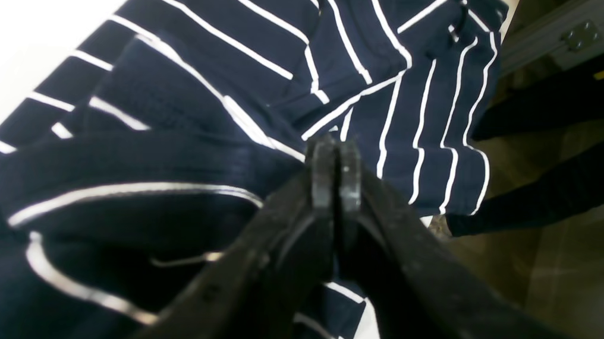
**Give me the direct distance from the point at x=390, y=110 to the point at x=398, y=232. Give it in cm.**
~15.8 centimetres

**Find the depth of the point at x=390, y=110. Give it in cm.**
Roughly 21.6 centimetres from the viewpoint.

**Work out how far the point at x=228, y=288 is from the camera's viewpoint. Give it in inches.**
I'd say 2.5 inches.

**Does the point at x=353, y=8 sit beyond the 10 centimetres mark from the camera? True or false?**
true

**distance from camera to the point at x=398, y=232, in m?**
0.073 metres from the camera.

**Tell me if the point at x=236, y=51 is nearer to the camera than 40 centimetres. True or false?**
true

